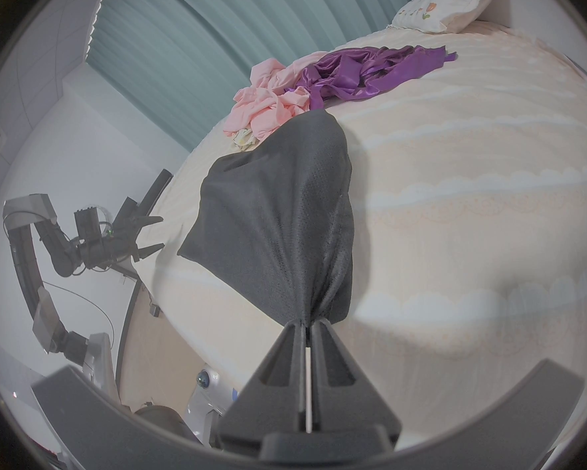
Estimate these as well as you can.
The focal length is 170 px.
Question: Nearer to camera: the surface at (392, 97), or the surface at (173, 135)?
Answer: the surface at (392, 97)

Question: Please identify which of the surface at (293, 103) and the surface at (307, 171) is nearest the camera.
Answer: the surface at (307, 171)

Question: What distance is the surface at (229, 235) from the camera at? (Unit: millimetres) No need to be exact.
Answer: about 178 mm

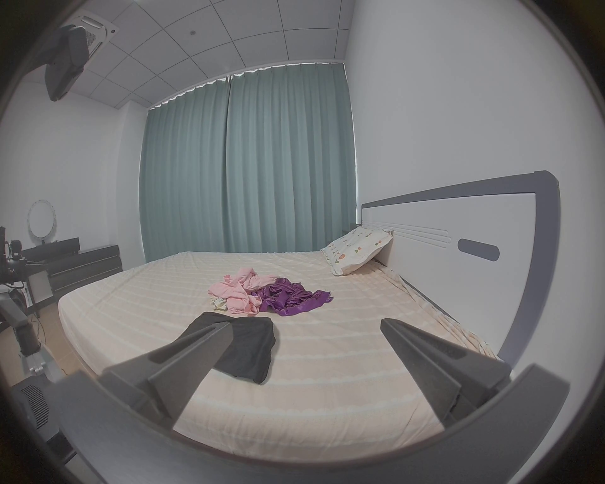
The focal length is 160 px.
Question: Please identify which of the surface at (394, 231) and the surface at (220, 167) is nearest the camera.
Answer: the surface at (394, 231)

Question: What distance is the surface at (278, 170) from the camera at? (Unit: millimetres) No need to be exact.
Answer: about 1815 mm

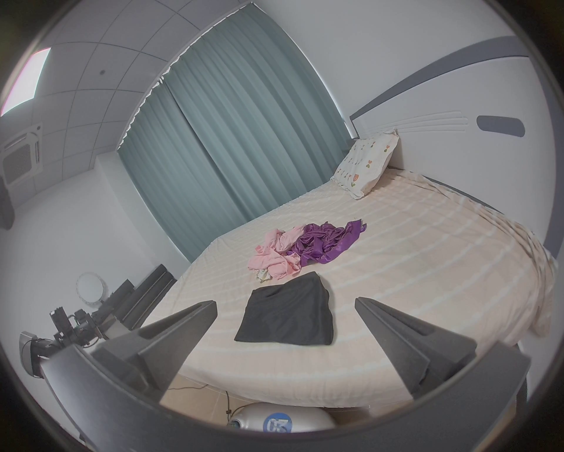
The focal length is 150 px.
Question: Please identify which of the surface at (389, 233) and the surface at (191, 251) is nearest the camera.
Answer: the surface at (389, 233)

Question: What distance is the surface at (327, 290) from the camera at? (Unit: millimetres) No need to be exact.
Answer: about 420 mm

